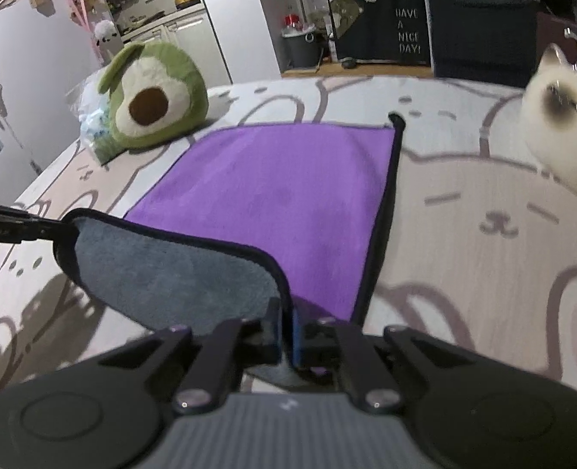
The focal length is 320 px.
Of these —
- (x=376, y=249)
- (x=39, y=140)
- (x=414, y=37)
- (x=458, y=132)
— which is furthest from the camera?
(x=414, y=37)

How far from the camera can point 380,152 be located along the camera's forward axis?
12.55 inches

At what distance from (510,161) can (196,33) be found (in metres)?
2.430

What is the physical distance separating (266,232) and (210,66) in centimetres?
242.0

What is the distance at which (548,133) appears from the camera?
0.228 metres

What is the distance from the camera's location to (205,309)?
0.599 ft

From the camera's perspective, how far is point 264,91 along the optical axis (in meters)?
0.527

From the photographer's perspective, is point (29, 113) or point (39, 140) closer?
point (29, 113)

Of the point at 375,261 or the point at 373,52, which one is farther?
the point at 373,52

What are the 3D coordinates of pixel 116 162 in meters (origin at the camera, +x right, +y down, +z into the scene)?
(-0.299, -0.125, 0.489)

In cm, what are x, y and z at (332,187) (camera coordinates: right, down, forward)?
(4.1, -4.4, 29.6)

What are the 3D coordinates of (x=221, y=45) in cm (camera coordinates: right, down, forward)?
(-48.7, -137.3, 200.3)

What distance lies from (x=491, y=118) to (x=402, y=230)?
237mm

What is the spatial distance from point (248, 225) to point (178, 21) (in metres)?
2.464

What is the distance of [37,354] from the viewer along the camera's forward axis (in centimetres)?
24.1

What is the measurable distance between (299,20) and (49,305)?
2301 millimetres

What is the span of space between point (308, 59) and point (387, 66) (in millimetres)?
542

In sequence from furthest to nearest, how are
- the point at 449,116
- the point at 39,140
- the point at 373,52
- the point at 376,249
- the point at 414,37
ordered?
the point at 373,52, the point at 414,37, the point at 39,140, the point at 449,116, the point at 376,249

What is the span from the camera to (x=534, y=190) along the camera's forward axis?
239mm

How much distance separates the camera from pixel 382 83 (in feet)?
1.487

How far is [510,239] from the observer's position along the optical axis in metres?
0.215

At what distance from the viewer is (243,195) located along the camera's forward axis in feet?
1.055

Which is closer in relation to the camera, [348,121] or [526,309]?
[526,309]
